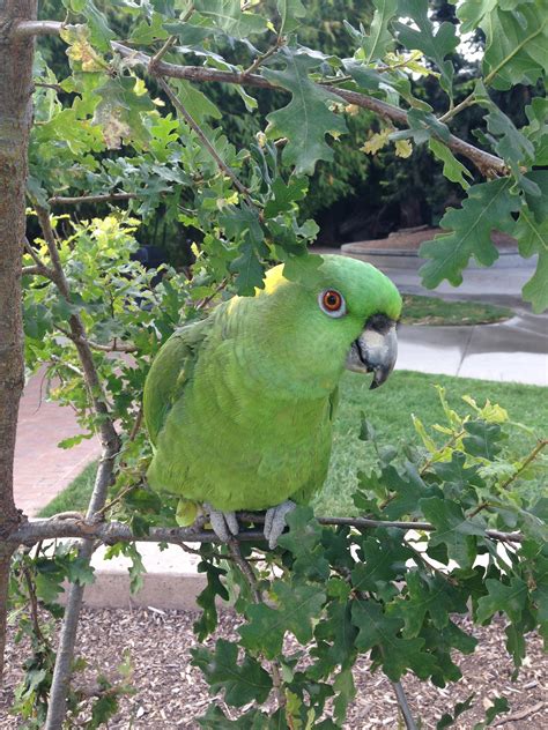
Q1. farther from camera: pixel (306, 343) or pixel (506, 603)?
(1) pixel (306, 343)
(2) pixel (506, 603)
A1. 1

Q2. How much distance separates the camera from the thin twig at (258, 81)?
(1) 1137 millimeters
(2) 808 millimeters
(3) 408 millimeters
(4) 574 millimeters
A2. 2

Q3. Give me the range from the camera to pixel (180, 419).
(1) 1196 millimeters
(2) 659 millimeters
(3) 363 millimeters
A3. 1

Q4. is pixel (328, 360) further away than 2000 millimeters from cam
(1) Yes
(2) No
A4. 2

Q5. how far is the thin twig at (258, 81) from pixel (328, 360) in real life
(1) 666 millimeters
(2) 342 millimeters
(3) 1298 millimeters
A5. 2

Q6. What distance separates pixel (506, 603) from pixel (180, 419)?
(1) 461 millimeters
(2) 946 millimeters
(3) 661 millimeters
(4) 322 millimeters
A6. 1

